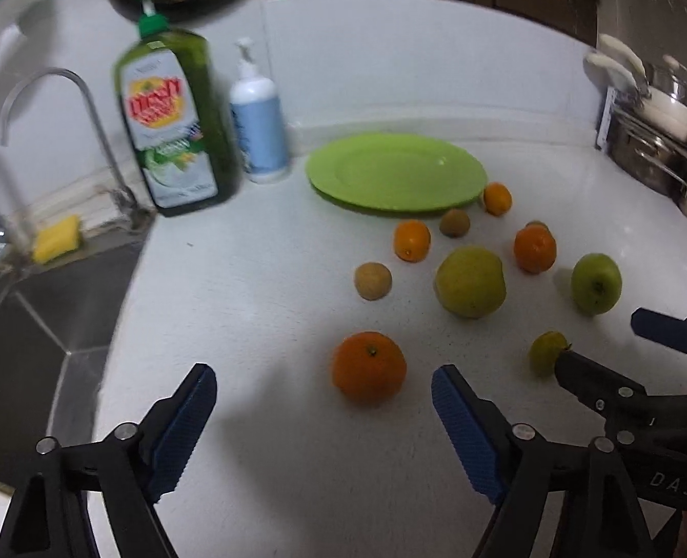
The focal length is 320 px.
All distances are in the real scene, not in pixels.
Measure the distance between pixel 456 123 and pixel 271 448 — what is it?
1.704 feet

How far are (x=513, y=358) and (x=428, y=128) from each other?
1.308 ft

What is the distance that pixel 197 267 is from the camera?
0.894ft

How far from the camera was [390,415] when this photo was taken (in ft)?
0.558

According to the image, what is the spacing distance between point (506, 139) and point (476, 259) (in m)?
0.443

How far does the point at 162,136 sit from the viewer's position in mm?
269

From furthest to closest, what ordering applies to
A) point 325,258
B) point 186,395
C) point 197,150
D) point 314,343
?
point 197,150 > point 325,258 > point 314,343 > point 186,395

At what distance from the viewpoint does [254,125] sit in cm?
32.5

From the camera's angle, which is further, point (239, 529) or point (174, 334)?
point (174, 334)

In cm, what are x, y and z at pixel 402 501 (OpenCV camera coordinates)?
(3.3, 11.5, 13.2)

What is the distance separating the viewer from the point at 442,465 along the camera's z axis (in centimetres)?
14.5

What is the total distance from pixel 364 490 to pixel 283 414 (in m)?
0.066

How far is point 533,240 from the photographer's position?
0.752 ft

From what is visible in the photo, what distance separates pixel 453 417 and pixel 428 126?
47.7 cm

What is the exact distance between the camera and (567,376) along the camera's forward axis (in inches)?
4.56

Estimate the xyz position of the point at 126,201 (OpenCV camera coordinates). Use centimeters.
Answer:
(-28.2, -10.4, 33.3)

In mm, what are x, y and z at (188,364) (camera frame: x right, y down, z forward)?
(-108, 61, 197)

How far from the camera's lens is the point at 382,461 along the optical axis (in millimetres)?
150

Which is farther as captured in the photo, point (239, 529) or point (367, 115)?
point (367, 115)

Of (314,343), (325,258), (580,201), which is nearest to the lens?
(314,343)

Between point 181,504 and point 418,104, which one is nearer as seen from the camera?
point 181,504

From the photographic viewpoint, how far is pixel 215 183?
1.088ft

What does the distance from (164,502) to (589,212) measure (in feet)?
1.728
